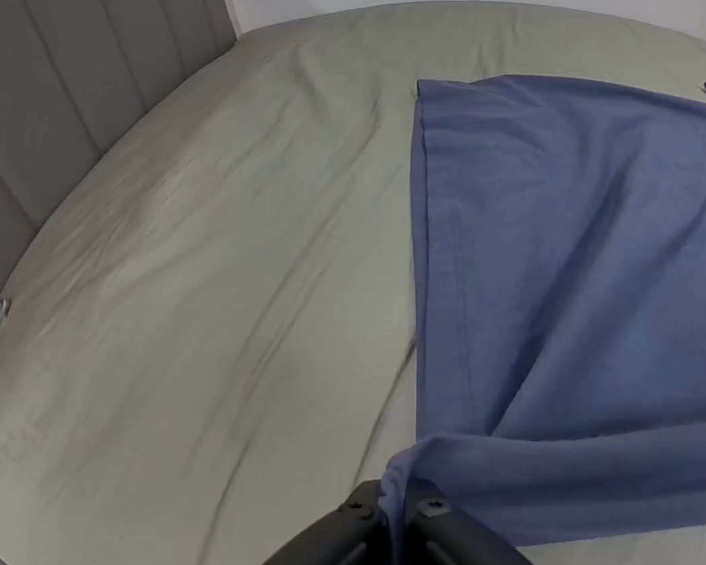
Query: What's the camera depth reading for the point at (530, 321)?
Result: 17.9 centimeters
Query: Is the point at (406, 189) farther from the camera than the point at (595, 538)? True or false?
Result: true
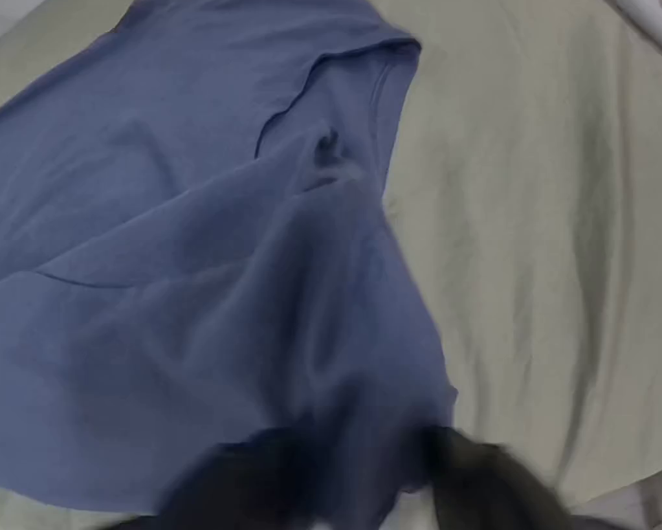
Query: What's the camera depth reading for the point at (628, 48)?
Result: 18.4 centimeters
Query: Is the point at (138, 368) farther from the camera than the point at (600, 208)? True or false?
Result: true
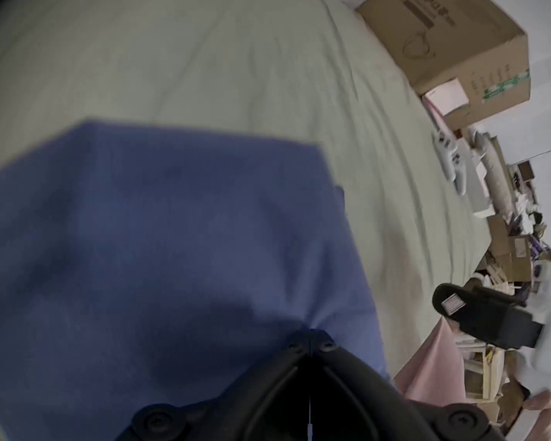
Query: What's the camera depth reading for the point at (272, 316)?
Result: 12.2 centimeters
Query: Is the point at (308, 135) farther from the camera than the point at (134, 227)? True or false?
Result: true
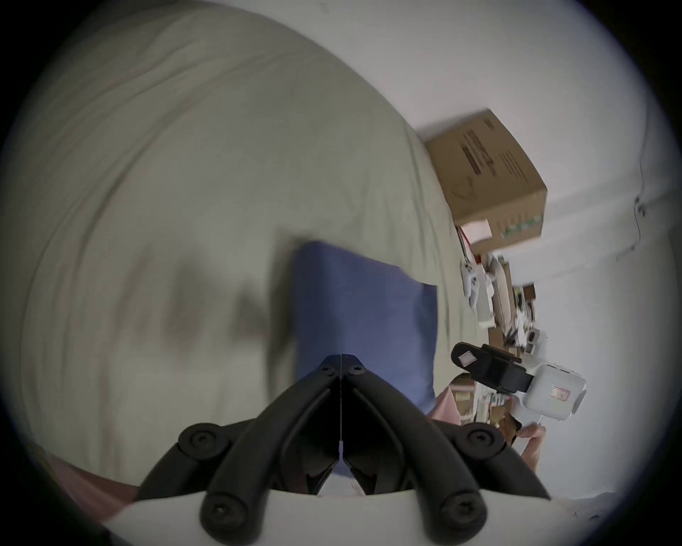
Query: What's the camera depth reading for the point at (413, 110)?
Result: 80.4 centimeters
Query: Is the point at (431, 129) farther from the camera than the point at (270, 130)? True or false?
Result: true
